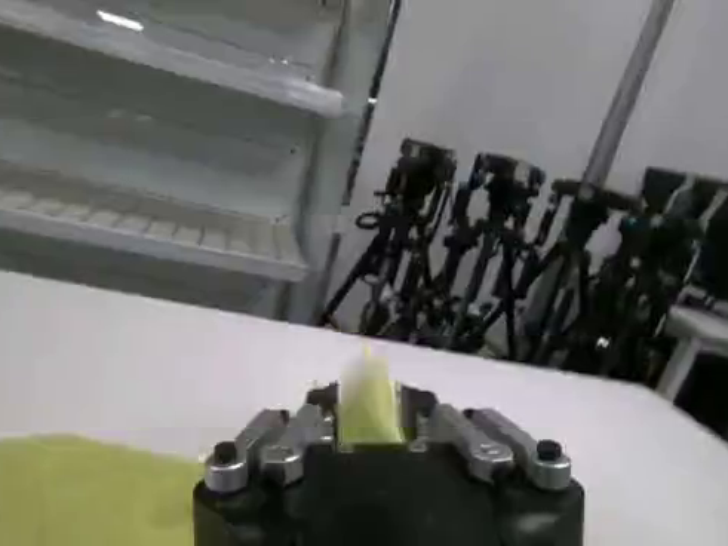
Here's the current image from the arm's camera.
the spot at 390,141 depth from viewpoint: 1.6 m
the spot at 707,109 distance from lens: 1.9 m
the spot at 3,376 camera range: 0.4 m
